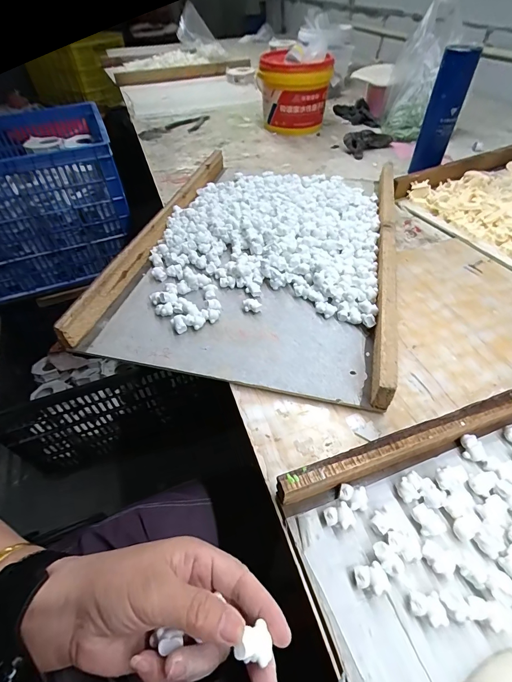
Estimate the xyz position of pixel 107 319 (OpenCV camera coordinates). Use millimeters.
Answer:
(-205, -30, 466)

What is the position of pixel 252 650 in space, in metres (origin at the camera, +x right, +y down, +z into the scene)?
(-0.002, 0.179, 0.196)

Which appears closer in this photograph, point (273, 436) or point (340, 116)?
point (273, 436)

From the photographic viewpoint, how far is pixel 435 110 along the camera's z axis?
682mm

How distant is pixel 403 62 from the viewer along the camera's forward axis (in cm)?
90.6

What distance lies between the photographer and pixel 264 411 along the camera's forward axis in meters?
0.38

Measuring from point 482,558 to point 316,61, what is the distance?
1083mm

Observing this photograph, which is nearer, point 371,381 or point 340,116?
point 371,381

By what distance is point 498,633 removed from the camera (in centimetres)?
24.1

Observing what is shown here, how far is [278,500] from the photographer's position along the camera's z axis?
1.025 feet

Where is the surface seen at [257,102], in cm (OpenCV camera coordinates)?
(0.5, -78.3, 110.8)

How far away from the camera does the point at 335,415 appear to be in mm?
371

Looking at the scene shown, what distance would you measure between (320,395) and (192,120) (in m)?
1.01

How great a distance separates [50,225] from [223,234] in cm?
69.4

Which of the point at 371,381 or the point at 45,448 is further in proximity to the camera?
the point at 45,448

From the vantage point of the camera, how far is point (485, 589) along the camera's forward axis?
0.26 meters

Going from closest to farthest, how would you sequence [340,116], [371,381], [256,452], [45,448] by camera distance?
1. [256,452]
2. [371,381]
3. [45,448]
4. [340,116]

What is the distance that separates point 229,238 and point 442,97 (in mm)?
523

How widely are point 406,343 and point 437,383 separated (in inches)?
2.58

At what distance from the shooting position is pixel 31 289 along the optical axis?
107.5 cm

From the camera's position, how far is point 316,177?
73.5 cm

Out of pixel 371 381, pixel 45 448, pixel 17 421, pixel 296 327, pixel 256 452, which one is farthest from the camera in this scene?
pixel 45 448

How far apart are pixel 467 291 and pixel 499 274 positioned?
0.07 meters
